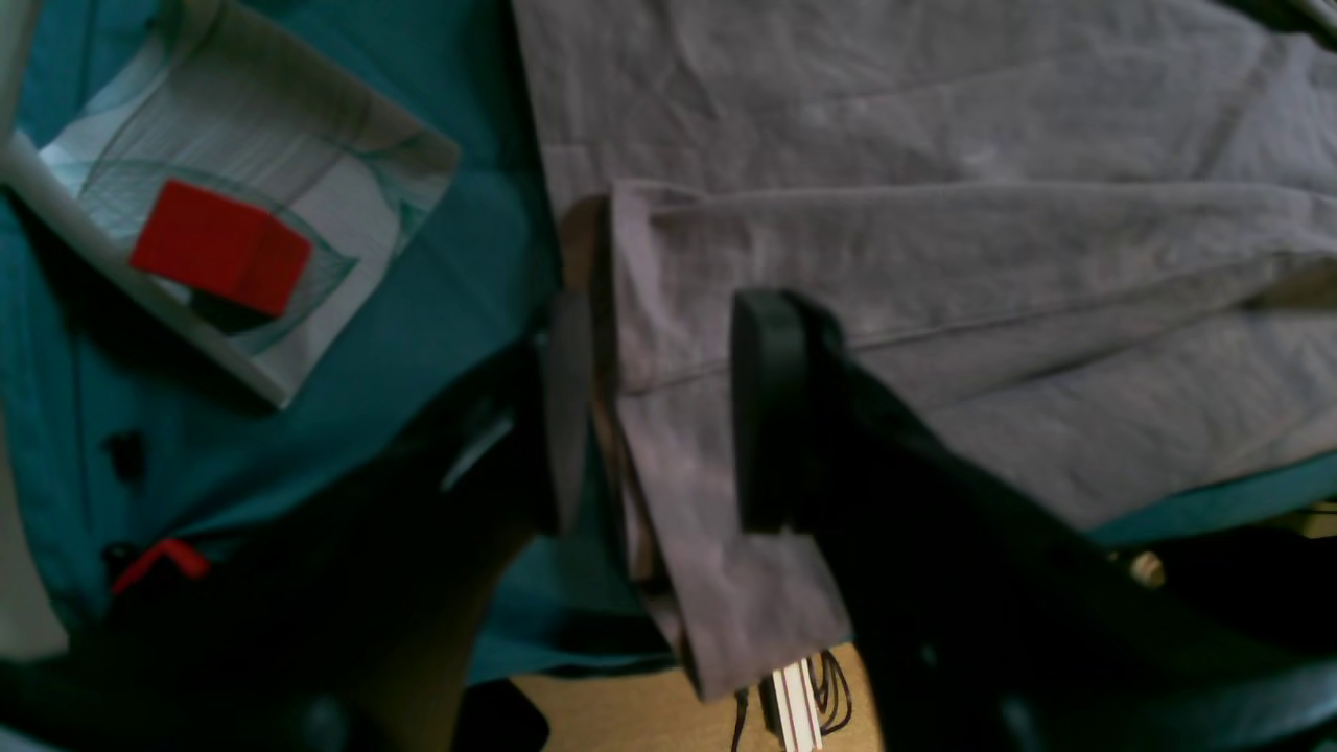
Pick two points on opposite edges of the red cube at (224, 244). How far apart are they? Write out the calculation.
True size ~ 3.0 cm
Edges: (206, 294), (240, 201)
Size in the image = sqrt((240 - 206)**2 + (294 - 201)**2) = 99 px
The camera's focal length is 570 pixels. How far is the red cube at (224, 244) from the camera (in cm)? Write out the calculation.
Distance from the camera = focal length * true size / size in the image = 570 * 3.0 / 99 = 17.3 cm
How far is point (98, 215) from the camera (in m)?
0.190
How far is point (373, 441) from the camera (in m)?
0.200
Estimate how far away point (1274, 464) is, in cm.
23.0
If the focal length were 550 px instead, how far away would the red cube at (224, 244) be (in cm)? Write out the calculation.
Distance from the camera = focal length * true size / size in the image = 550 * 3.0 / 99 = 16.7 cm
